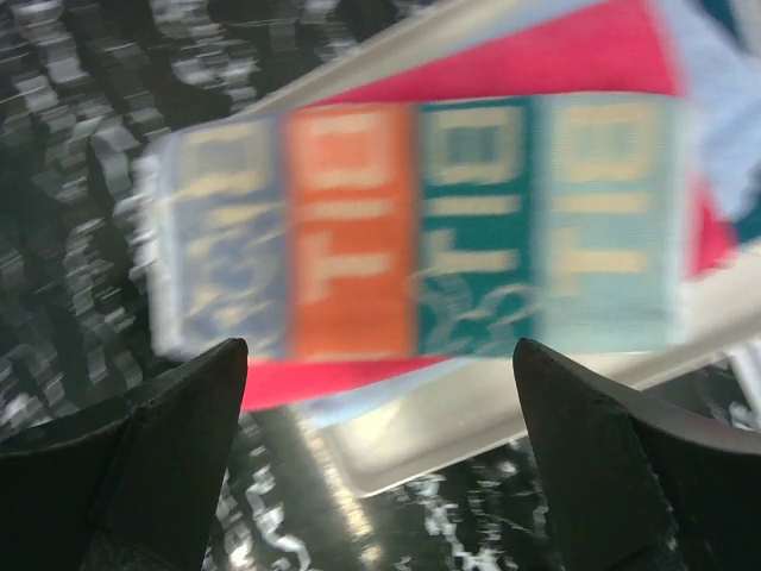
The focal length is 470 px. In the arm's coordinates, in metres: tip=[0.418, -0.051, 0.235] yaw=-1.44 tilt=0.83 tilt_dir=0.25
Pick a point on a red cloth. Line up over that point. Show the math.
Red cloth: at (607, 46)
Where the gripper would land: (402, 321)
Gap right in the image ≈ 0.098 m
Gap up in the image ≈ 0.132 m
Image right, in the arm's axes = (cos(yaw), sin(yaw)) = (cos(-1.44), sin(-1.44)) = (0.130, -0.991)
Image up, in the arm's axes = (-sin(yaw), cos(yaw)) = (0.991, 0.130)
Move = gap right * image right + gap up * image up = 0.098 * (0.130, -0.991) + 0.132 * (0.991, 0.130) = (0.144, -0.080) m
Goal = tip + move = (0.418, -0.051) + (0.144, -0.080) = (0.562, -0.131) m
Distance to move = sqrt(0.144^2 + (-0.080)^2) = 0.165 m
Lined up before the move (within 0.02 m)? 0.165 >= 0.02, so no
